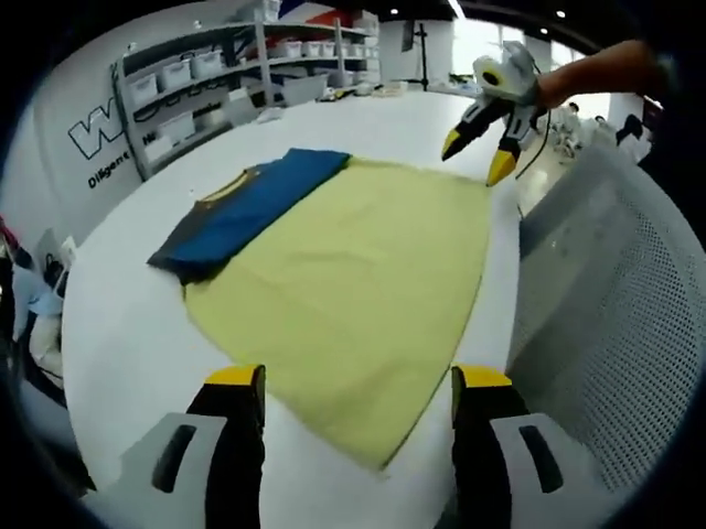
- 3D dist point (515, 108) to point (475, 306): 0.25 m
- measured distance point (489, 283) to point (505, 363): 0.08 m
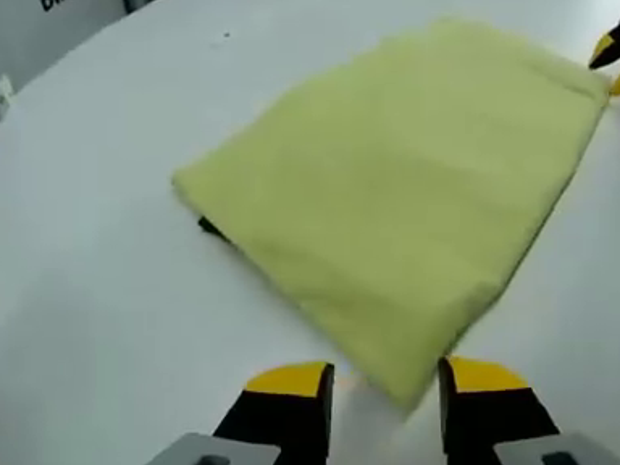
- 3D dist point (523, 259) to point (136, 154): 0.32 m
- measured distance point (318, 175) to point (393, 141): 0.06 m
